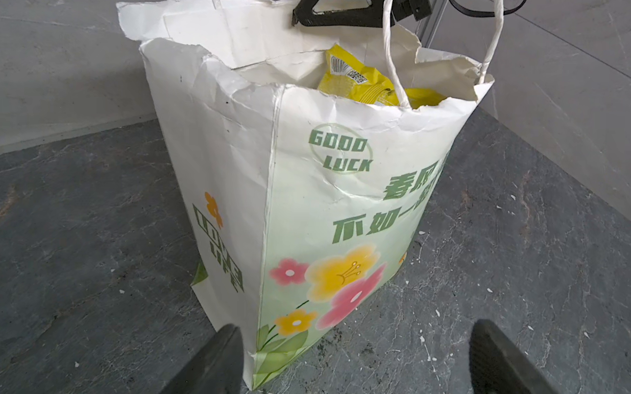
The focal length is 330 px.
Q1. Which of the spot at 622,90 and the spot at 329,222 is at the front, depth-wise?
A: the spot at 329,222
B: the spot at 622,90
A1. A

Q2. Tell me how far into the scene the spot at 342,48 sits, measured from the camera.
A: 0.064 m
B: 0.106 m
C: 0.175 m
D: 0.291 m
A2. D

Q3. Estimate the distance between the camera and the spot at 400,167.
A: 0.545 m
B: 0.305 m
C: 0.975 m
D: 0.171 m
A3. D

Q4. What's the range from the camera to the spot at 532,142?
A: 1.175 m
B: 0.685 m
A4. B

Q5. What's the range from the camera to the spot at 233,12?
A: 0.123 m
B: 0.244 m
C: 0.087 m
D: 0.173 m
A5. B

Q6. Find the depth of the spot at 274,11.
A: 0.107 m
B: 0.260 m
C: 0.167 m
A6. B

